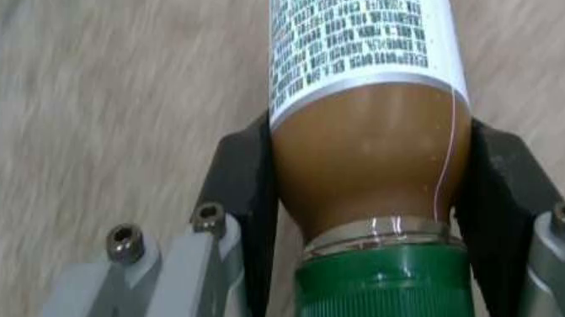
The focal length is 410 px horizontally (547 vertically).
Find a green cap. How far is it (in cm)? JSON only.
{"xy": [386, 309], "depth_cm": 8.7}
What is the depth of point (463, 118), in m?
0.108
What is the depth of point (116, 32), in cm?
16.7
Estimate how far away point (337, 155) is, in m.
0.098
